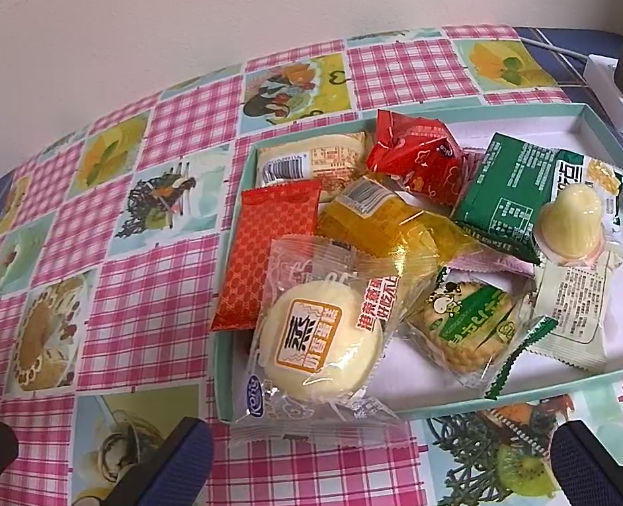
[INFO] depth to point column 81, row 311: 322 millimeters
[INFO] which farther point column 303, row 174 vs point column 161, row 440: Point column 303, row 174
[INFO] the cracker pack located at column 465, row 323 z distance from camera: 196 millimeters
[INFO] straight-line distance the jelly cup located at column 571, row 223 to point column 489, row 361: 89 millimeters
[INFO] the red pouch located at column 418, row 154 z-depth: 258 millimeters
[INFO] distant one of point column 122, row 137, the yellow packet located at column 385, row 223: Point column 122, row 137
